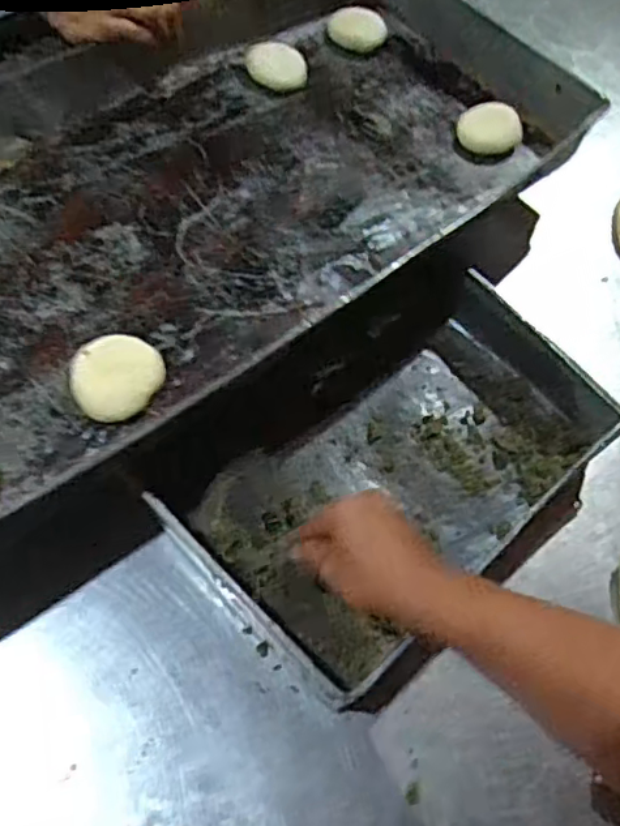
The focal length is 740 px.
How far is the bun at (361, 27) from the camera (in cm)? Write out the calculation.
Edges: (326, 30), (388, 30)
True size ≈ 7.2 cm
Size in pixels = 388 − 326 = 62 px
Depth = focal length × true size ÷ size in pixels = 740 × 7.2 ÷ 62 = 85.9 cm
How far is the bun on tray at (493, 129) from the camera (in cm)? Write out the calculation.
Edges: (454, 129), (523, 129)
True size ≈ 7.3 cm
Size in pixels = 523 − 454 = 69 px
Depth = focal length × true size ÷ size in pixels = 740 × 7.3 ÷ 69 = 78.3 cm
